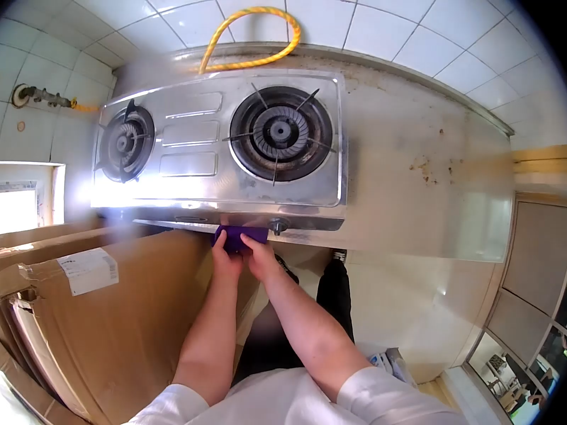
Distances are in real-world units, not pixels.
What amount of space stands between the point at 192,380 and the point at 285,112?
538mm

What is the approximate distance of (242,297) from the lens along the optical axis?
44.26 inches

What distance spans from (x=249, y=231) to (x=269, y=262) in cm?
10.1

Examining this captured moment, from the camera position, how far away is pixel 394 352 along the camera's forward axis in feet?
4.780

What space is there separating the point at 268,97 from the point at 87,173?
59.2cm

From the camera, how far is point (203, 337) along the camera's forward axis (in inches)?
12.62

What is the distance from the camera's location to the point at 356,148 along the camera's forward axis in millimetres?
727

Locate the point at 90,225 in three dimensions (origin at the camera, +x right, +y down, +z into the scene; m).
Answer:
(-0.602, 0.032, 0.485)

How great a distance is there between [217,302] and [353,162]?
63.7 centimetres

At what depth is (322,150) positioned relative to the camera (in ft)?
1.456

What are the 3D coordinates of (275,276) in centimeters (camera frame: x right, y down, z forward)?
(-1.6, 13.9, 45.9)

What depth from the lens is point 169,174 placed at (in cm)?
46.4

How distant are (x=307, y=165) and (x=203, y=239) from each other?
0.345 metres

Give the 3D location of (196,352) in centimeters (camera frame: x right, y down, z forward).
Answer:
(-14.5, 24.1, 29.5)

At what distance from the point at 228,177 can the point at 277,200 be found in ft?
0.377

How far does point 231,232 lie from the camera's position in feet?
1.792

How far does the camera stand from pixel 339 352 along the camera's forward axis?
294 mm

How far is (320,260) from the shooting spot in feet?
4.281
